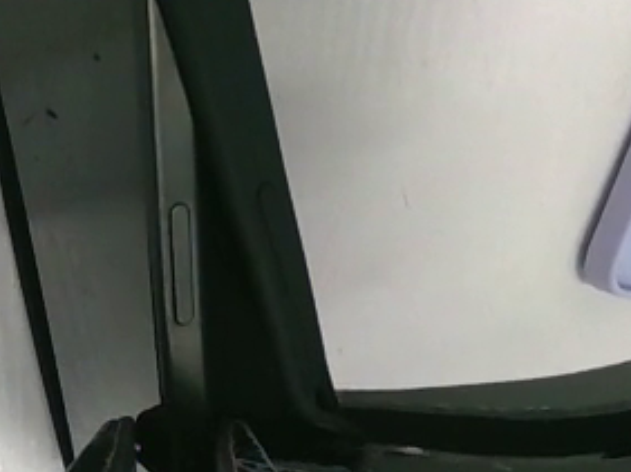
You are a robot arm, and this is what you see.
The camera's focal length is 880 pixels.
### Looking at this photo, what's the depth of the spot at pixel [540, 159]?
25.1 centimeters

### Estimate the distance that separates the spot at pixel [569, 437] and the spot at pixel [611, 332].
18.1 centimeters

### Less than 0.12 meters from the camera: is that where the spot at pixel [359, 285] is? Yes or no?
no

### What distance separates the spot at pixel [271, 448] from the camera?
13.1 centimeters

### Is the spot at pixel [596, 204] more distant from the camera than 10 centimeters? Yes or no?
yes

